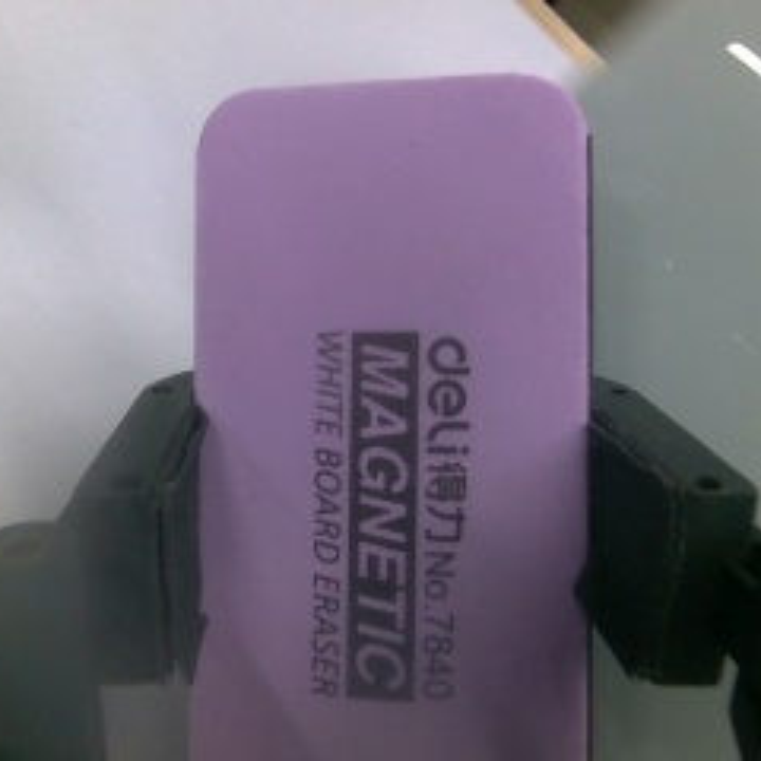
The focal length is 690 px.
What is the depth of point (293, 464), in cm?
7.8
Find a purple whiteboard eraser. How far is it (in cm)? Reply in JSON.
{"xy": [391, 356], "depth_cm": 7.8}
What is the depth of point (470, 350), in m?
0.08
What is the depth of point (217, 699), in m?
0.08
